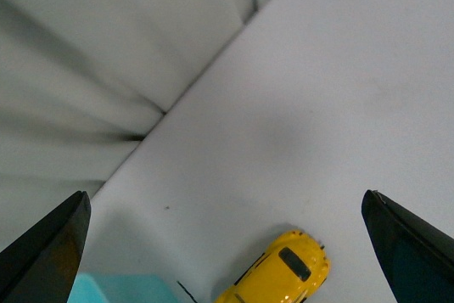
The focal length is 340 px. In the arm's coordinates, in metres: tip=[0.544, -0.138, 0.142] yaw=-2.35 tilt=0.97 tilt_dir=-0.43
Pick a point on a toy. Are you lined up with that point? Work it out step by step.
Toy: at (276, 281)
Going straight down, the gripper lands at: (309, 229)
Error right in the picture ≈ -0.022 m
Error up in the picture ≈ -0.037 m
Picture right, in the arm's axes = (cos(yaw), sin(yaw)) = (cos(-2.35), sin(-2.35)) = (-0.703, -0.711)
Picture up, in the arm's axes = (-sin(yaw), cos(yaw)) = (0.711, -0.703)
Move = error right * picture right + error up * picture up = -0.022 * (-0.703, -0.711) + (-0.037) * (0.711, -0.703) = (-0.011, 0.042) m
Goal = tip + move = (0.544, -0.138) + (-0.011, 0.042) = (0.533, -0.096) m
Distance to move = sqrt((-0.011)^2 + 0.042^2) = 0.043 m
Lined up (within 0.02 m)? 0.043 >= 0.02, so no
